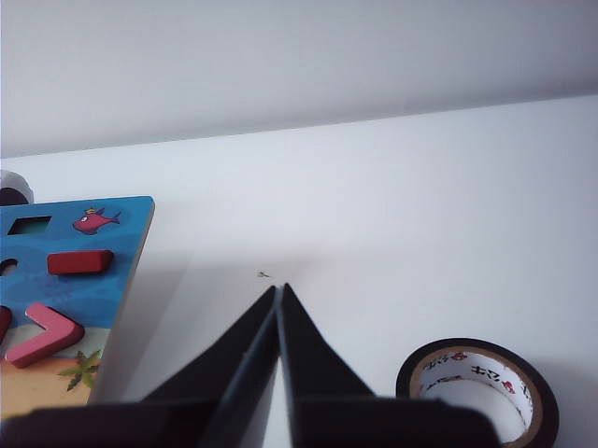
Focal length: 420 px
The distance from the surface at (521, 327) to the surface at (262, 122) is 42.4 centimeters.
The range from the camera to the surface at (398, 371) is 22.9 centimeters.
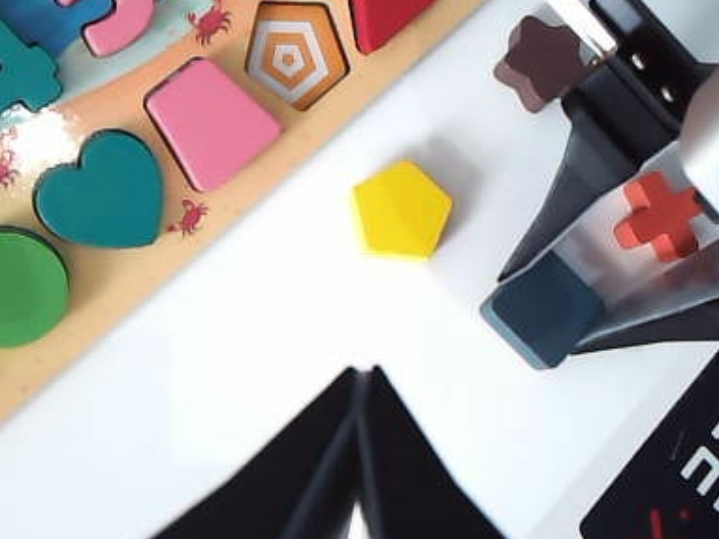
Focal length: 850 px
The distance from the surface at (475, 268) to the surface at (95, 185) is 13.1 centimeters.
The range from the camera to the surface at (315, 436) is 9.6 centimeters.
